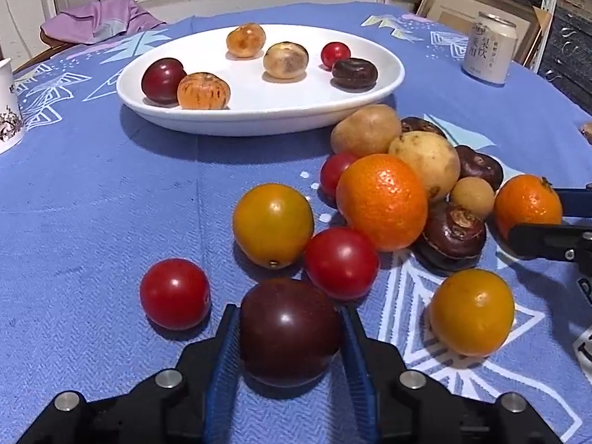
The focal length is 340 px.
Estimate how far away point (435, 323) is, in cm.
12.9
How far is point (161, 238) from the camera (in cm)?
17.7
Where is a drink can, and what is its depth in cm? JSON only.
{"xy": [494, 35], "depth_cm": 31.6}
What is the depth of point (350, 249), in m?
0.141
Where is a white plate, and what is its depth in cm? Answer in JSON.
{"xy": [249, 116], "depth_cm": 19.3}
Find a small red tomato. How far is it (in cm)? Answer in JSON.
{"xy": [175, 294], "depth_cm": 12.6}
